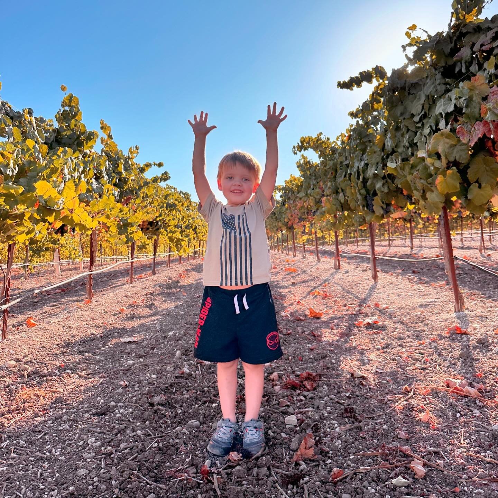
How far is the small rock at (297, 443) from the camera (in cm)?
197.9
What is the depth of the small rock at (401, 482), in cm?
161.6
